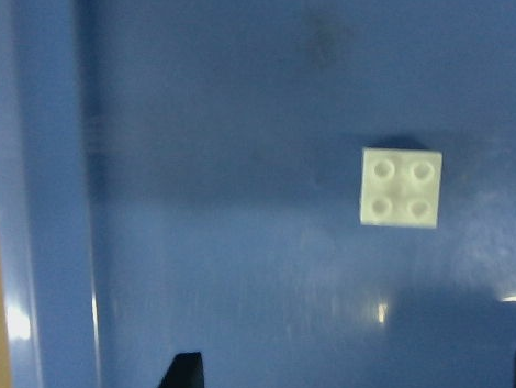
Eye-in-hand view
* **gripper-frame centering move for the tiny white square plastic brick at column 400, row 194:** right: 0.9 inches and up: 1.7 inches
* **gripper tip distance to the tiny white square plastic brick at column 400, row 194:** 3.5 inches
